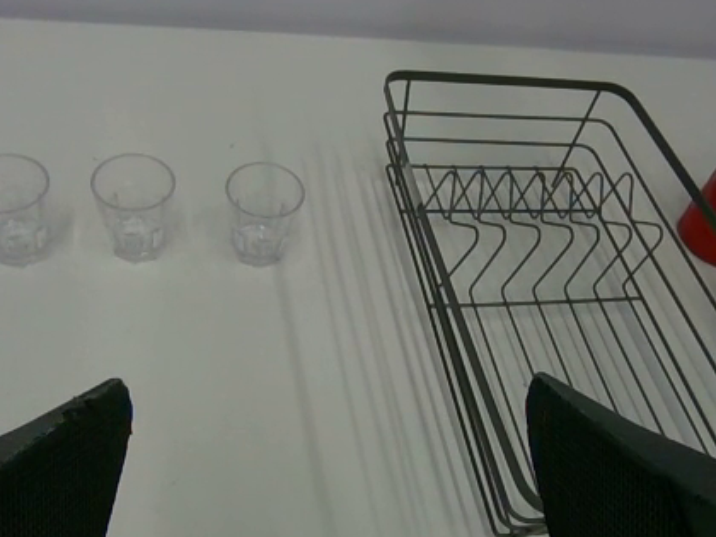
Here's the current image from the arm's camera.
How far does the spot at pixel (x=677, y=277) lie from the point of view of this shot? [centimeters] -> 66.9 cm
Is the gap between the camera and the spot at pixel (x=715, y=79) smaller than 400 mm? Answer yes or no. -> No
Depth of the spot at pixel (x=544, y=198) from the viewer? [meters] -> 0.705 m
